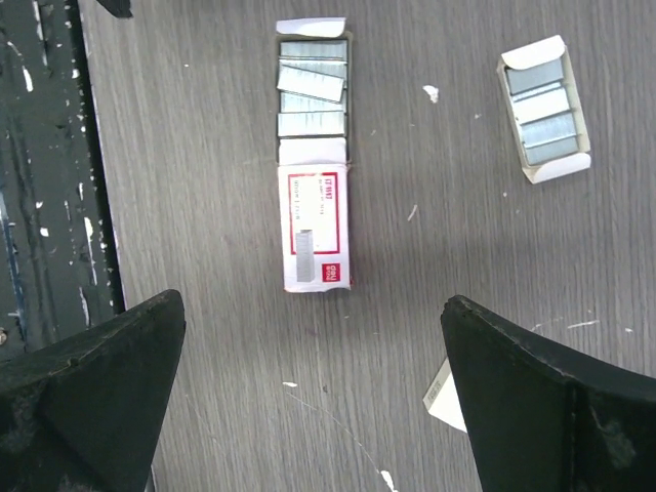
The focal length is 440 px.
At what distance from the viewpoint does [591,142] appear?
23.6 cm

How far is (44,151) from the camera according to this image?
0.258 meters

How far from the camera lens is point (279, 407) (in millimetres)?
268

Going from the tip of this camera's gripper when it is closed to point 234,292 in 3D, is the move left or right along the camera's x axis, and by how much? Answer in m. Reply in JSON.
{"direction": "left", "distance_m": 0.050}

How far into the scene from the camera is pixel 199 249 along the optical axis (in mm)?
259

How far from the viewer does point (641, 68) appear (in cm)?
23.1

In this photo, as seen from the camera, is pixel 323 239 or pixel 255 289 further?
pixel 255 289

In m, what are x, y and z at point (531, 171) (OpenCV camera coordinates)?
(0.105, -0.038, 0.231)

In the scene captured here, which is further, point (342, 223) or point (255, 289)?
point (255, 289)

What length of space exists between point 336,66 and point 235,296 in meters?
0.140

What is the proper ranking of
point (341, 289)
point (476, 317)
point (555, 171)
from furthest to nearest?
point (341, 289)
point (555, 171)
point (476, 317)

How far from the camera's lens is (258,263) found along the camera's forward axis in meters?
0.258

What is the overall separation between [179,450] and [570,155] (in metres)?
0.283

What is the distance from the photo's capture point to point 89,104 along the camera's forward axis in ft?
0.837

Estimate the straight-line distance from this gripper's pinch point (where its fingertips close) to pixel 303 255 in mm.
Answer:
90

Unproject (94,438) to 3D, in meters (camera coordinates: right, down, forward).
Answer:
(-0.048, 0.040, 0.090)

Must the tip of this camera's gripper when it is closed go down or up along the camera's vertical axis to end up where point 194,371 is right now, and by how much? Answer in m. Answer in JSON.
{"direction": "down", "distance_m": 0.057}

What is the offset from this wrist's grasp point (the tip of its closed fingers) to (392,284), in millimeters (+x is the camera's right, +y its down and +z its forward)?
(42, 2, 105)

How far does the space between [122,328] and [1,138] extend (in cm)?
22.5

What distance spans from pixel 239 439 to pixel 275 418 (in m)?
0.027

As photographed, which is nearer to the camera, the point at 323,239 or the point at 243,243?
the point at 323,239

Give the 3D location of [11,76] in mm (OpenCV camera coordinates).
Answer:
(-185, -99, 254)

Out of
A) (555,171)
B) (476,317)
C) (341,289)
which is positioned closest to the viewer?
(476,317)

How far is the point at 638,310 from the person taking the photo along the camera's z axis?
9.64 inches

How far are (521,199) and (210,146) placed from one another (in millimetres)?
175

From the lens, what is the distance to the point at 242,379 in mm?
267

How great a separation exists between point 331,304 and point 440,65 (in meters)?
0.144
